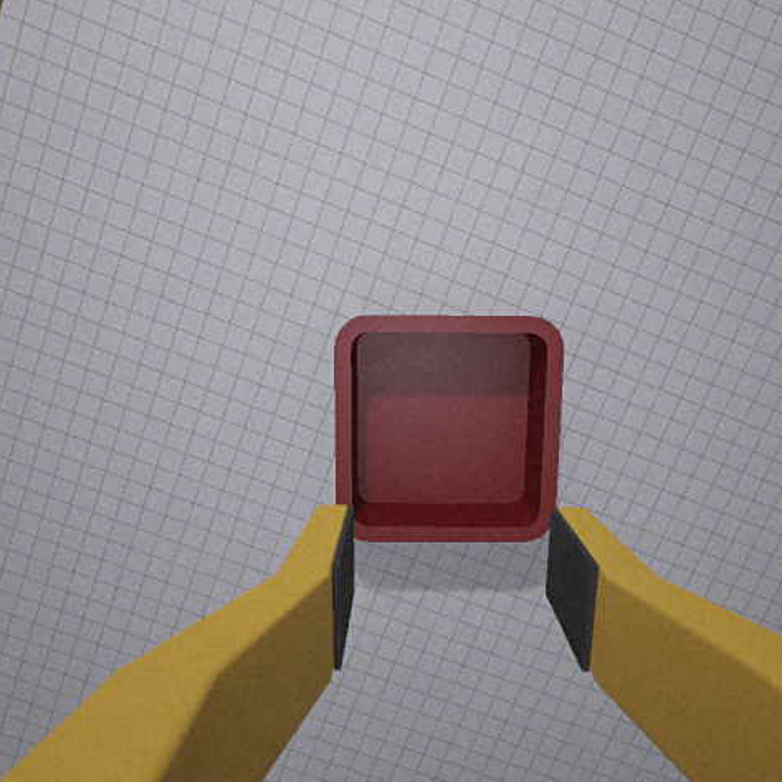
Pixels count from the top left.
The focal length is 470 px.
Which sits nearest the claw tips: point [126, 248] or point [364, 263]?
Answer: Point [364, 263]
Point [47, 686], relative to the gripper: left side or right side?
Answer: Left
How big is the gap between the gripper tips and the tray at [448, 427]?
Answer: 0.130 m
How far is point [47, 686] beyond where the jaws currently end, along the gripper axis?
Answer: 0.125 m
